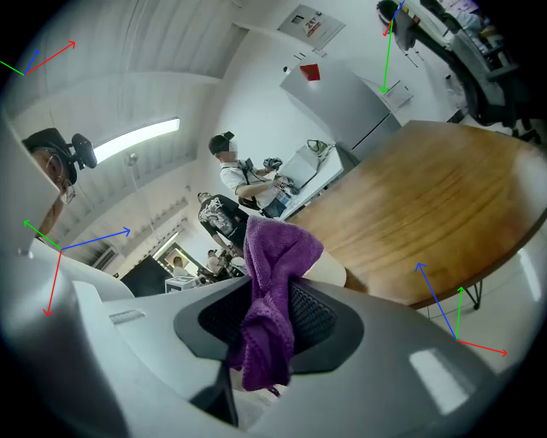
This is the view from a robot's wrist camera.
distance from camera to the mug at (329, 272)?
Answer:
0.7 feet
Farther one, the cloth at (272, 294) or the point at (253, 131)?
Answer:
the point at (253, 131)
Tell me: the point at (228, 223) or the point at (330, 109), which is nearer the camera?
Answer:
the point at (330, 109)
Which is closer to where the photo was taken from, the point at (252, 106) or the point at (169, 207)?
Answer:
the point at (252, 106)
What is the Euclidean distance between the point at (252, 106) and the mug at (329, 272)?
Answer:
7.6 feet
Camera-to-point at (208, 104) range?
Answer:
6.0 feet
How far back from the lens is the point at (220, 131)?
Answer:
6.8 feet
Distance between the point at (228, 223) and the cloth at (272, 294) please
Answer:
5.0 feet
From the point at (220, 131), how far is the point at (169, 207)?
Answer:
9.9 feet
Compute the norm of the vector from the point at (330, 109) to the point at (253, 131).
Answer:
4.5 feet
